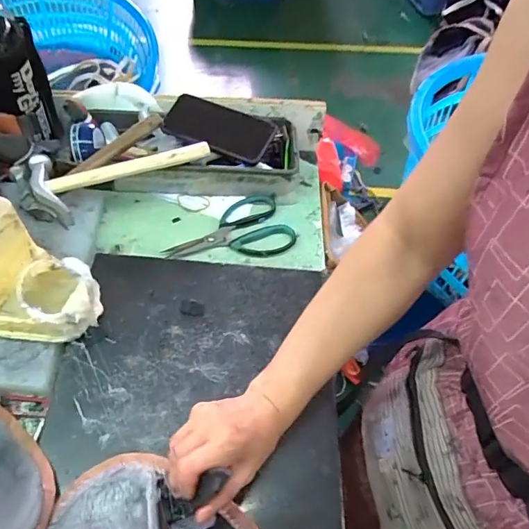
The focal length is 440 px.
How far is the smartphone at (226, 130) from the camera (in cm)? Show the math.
Edge pixels: (167, 113), (269, 147)
Physical span across the view ≈ 16.0 cm
Span in the image = √((269 - 167)² + (147 - 113)²) = 108 px
Distance from the camera = focal length · physical span / span in the image = 440 · 16.0 / 108 = 65.2 cm
